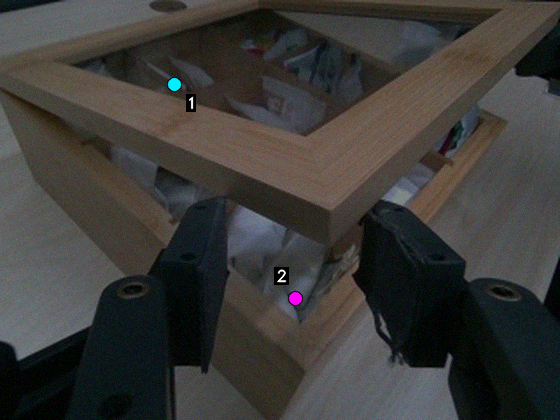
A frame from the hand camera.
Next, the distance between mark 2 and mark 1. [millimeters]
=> 158
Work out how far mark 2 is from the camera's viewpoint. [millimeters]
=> 170
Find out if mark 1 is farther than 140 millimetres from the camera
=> Yes
